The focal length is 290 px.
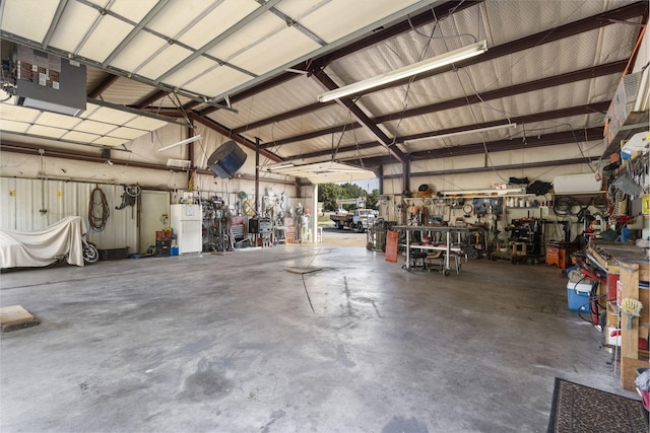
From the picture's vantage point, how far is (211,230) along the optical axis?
1106 cm

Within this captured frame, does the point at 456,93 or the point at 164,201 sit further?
the point at 164,201

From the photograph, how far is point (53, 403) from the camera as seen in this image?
2070mm

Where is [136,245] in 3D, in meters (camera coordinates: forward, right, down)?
(9.43, -6.10, 0.95)

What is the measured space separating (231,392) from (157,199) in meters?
9.56

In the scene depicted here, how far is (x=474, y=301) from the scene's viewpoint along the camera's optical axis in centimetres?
459

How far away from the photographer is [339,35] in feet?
10.1

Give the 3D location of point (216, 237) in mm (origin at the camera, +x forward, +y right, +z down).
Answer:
(11023, -4096, 808)

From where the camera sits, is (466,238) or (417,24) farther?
(466,238)

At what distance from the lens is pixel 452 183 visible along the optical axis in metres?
10.2

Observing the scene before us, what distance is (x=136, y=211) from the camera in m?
9.41

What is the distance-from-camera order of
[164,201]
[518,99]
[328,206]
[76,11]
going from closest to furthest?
1. [76,11]
2. [518,99]
3. [164,201]
4. [328,206]

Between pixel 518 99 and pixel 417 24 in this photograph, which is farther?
pixel 518 99

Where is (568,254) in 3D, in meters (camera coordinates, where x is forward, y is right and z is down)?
(7.53, 6.29, 0.97)

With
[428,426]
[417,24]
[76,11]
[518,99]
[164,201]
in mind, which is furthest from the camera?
[164,201]

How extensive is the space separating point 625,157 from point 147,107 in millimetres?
11016

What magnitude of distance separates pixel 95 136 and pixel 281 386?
7901 mm

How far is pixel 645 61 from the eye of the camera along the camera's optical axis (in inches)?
141

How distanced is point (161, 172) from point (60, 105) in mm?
6364

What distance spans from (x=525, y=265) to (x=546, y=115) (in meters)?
3.95

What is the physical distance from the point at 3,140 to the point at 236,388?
30.5 ft

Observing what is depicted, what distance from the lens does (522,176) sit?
885 centimetres

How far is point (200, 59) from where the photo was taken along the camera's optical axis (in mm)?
3539
